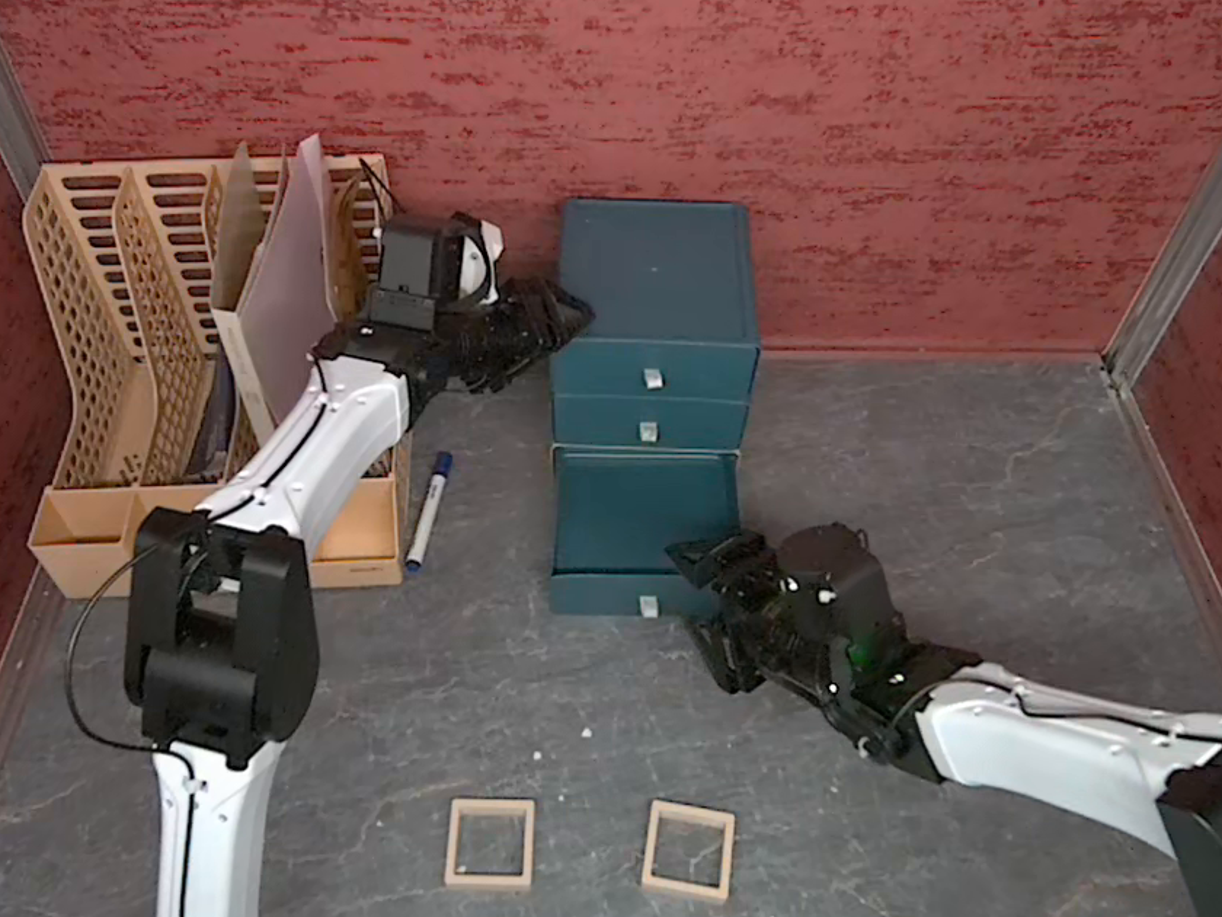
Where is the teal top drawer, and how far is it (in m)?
(715, 370), 0.962 m
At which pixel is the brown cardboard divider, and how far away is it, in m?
(234, 189), 0.995 m
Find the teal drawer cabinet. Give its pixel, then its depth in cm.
(665, 357), 96.3 cm
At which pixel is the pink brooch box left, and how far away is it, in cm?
(488, 842), 88.0 cm
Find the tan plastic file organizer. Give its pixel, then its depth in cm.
(125, 251), 99.1 cm
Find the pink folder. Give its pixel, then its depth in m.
(290, 303), 0.930 m
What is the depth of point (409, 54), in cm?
97.5
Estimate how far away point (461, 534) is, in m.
1.079
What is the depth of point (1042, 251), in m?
1.164
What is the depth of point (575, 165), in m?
1.074
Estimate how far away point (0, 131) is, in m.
1.007
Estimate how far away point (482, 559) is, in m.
1.059
